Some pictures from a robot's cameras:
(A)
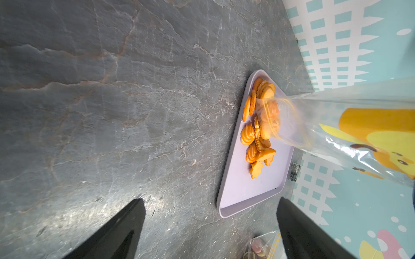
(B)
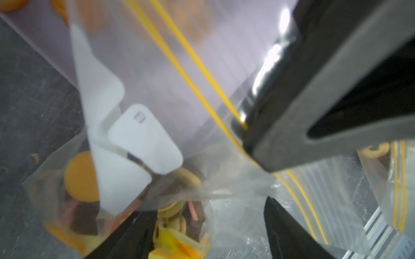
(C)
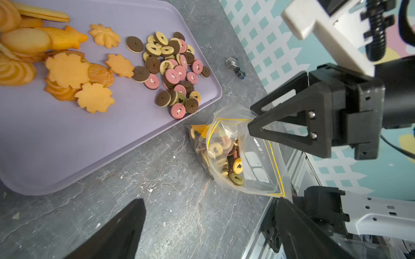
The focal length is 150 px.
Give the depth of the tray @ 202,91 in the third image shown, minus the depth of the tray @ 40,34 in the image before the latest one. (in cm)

24.7 cm

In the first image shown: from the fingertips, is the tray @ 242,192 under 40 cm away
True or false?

True

